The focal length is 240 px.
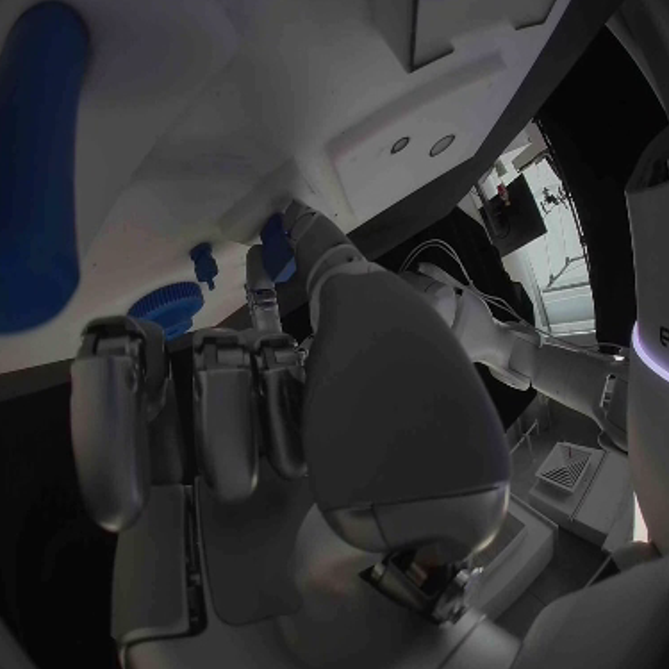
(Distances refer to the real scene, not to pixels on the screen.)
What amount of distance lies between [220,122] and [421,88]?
9.9 cm

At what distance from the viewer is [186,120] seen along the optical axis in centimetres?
5.3

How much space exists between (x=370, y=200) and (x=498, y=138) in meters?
0.213

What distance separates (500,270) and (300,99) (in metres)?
1.579

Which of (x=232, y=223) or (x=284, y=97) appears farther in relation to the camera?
(x=232, y=223)

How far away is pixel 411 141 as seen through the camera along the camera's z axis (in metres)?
0.124

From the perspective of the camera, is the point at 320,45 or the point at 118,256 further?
the point at 118,256

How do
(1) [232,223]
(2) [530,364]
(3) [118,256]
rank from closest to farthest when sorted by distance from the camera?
(3) [118,256] → (1) [232,223] → (2) [530,364]

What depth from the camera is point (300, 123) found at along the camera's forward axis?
83mm

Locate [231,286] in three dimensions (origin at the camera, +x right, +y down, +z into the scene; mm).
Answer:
(-99, -36, 214)

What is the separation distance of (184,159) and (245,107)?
27 mm

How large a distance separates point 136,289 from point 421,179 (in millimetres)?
247

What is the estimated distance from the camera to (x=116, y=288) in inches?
3.94

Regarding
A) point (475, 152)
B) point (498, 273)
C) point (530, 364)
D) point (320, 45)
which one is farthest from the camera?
point (498, 273)

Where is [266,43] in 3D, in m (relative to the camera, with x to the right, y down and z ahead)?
(-0.018, -0.065, 0.045)

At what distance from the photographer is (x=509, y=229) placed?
132.1 cm

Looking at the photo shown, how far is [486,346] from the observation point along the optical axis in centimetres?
44.8

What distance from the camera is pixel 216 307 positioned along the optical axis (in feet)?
0.810

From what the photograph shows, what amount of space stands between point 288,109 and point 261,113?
1.1 centimetres

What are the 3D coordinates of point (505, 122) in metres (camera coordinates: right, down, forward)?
(0.199, -0.183, 0.187)

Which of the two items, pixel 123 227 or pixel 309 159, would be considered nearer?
pixel 123 227

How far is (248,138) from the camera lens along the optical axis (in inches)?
2.99

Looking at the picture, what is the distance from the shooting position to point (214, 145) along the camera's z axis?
0.227 ft
